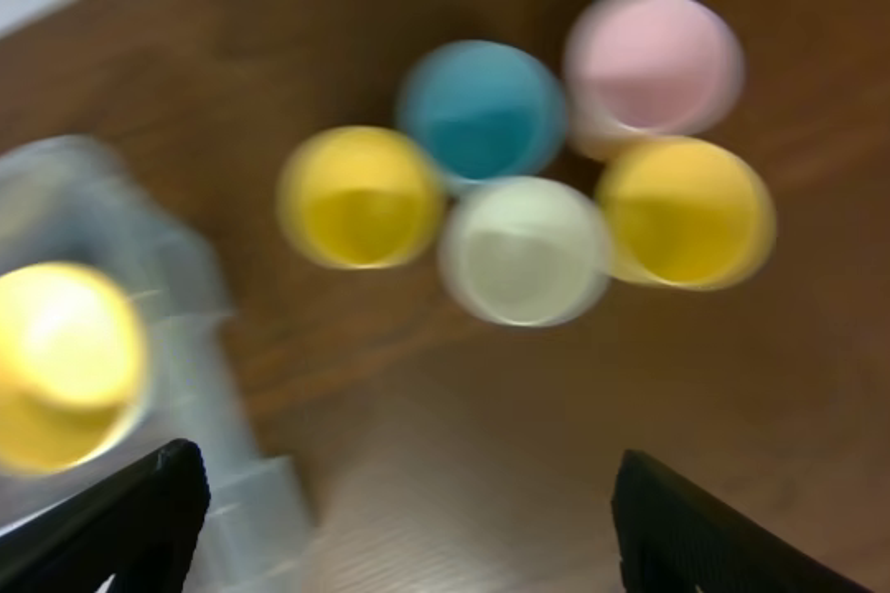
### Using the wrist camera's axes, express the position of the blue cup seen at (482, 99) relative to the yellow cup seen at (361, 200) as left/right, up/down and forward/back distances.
right by 6.7 cm, up by 5.4 cm and back by 1.0 cm

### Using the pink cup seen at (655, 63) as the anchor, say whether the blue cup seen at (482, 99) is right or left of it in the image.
left

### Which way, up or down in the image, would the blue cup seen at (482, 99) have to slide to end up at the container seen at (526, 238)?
down

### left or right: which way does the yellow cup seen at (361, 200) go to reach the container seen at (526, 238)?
right

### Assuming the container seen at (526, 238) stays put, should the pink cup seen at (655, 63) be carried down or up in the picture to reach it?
down

